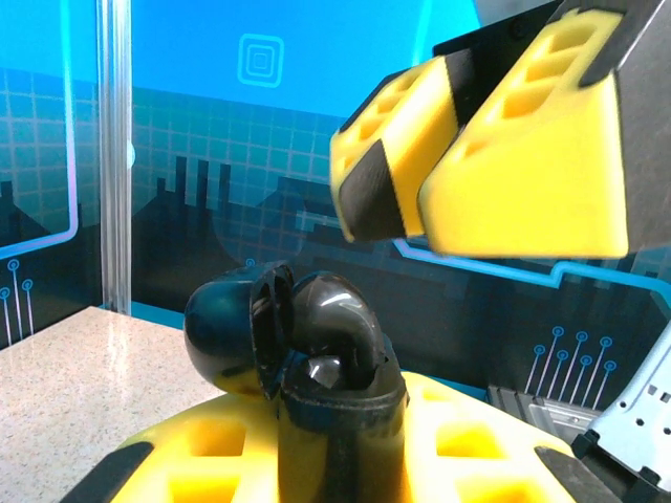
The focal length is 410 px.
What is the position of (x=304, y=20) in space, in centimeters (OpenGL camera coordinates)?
(-4.8, 35.7, -62.7)

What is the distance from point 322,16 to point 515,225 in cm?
64.8

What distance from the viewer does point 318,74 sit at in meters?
0.643

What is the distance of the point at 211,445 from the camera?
0.067 meters

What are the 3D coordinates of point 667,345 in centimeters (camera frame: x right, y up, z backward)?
(28.8, -8.2, -35.0)

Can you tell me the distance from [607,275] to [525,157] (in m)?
0.665

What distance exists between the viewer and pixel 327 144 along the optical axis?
66.9cm

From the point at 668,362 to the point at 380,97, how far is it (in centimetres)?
37.5

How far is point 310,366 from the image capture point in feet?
0.219

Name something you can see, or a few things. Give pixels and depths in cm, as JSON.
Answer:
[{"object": "black charging case", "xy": [341, 431], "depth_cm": 5.6}]

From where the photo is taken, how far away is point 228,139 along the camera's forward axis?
2.305 ft

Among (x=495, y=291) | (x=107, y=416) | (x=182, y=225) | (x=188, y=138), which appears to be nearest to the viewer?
(x=107, y=416)

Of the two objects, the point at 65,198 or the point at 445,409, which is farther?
the point at 65,198

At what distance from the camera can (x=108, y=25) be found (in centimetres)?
66.3

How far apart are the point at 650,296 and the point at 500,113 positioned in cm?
69.4

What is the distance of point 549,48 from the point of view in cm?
9.1

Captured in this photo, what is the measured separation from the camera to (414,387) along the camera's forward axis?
7.9cm

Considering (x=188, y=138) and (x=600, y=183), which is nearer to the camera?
(x=600, y=183)
